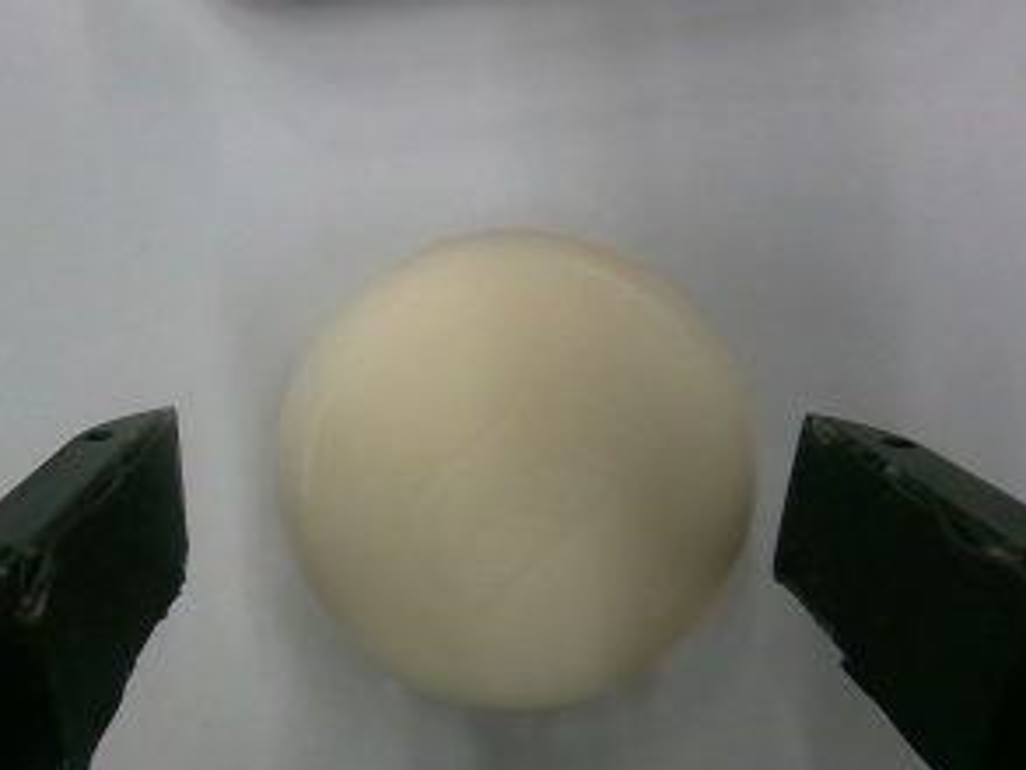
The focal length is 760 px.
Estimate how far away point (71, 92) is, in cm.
13.0
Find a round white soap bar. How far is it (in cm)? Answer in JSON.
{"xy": [516, 432], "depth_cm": 9.3}
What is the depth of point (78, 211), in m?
0.131
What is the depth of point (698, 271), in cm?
13.0
